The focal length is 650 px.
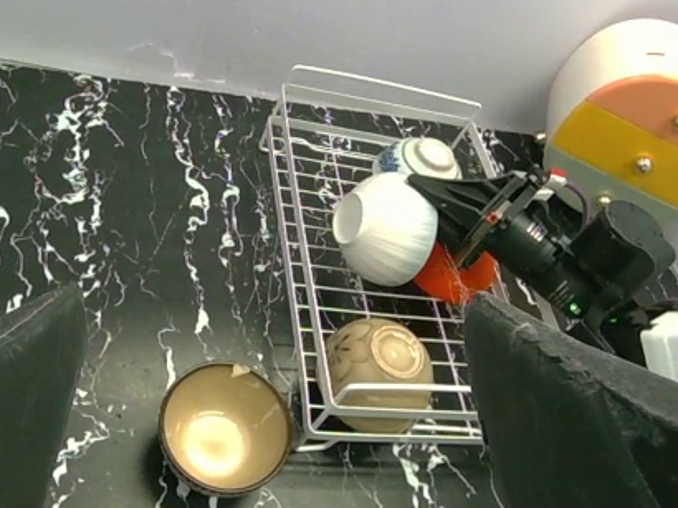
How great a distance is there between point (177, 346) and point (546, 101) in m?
0.714

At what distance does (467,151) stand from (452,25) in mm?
194

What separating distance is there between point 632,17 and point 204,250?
69.0cm

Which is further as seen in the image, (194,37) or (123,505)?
(194,37)

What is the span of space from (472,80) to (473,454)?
547mm

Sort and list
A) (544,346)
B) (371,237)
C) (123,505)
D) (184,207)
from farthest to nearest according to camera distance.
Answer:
(184,207)
(371,237)
(123,505)
(544,346)

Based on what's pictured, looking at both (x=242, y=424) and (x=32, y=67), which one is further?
(x=32, y=67)

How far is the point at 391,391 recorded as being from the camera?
0.567m

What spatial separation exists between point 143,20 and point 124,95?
95 mm

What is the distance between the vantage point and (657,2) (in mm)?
914

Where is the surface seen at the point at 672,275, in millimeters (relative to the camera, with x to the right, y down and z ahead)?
(486, 30, 993)

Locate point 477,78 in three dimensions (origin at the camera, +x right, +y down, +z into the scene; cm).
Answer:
(20.4, -26.1, 96.8)

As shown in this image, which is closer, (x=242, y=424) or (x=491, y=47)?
(x=242, y=424)

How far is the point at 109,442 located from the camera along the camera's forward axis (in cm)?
54.7

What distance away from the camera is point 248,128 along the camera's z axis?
2.766 ft

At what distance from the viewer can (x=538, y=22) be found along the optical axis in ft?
2.979

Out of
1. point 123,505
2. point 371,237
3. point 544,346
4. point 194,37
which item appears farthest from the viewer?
point 194,37

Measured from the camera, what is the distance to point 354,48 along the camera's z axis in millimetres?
878

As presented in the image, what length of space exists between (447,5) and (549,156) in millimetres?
250

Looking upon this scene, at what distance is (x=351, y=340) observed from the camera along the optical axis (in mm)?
596

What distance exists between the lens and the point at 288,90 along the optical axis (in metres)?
0.865

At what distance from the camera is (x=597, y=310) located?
59.4 centimetres

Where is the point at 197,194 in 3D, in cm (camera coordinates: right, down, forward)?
(-16.5, -7.0, 74.3)
